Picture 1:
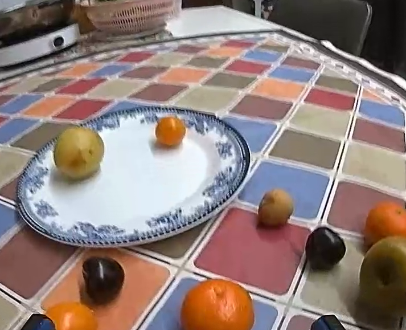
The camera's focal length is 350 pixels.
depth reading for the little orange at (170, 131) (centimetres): 34.2
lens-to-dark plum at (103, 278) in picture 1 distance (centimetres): 19.6
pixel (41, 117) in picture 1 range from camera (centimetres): 45.8
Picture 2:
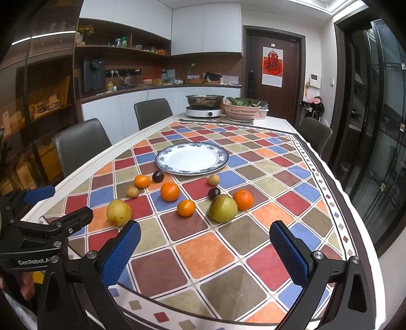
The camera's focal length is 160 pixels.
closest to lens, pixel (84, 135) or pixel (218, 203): pixel (218, 203)
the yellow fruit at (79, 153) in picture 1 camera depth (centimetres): 29.3
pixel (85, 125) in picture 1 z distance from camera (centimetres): 38.9
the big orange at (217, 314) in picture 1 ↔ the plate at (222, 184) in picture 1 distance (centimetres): 13.4
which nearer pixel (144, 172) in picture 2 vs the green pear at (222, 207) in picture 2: green pear at (222, 207) in picture 2
